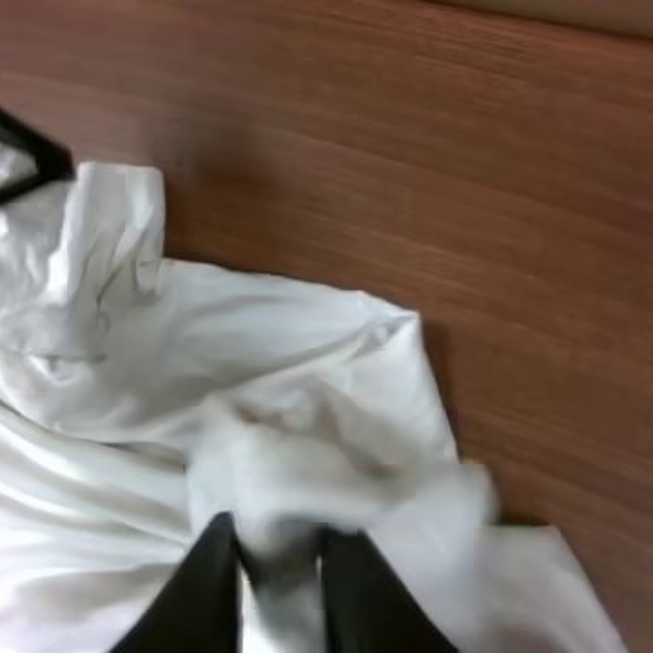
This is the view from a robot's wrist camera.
What left-right shift would put the TCP in line with the white cloth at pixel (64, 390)?
Answer: Left by 137 mm.
Along the gripper's forward direction, how far do the fingertips have left to the white cloth?
Answer: 226 mm.
